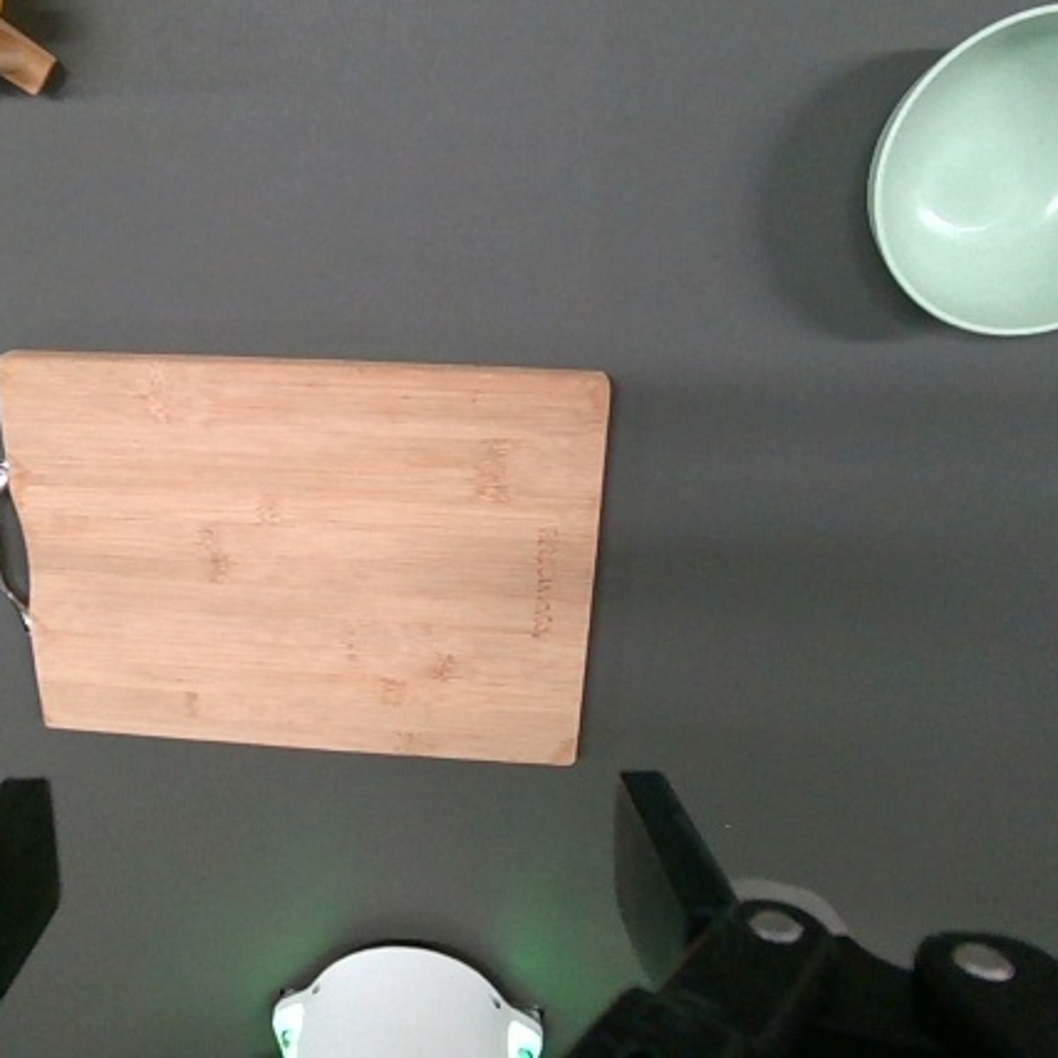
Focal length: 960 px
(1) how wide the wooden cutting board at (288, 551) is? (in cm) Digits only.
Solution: 32.4
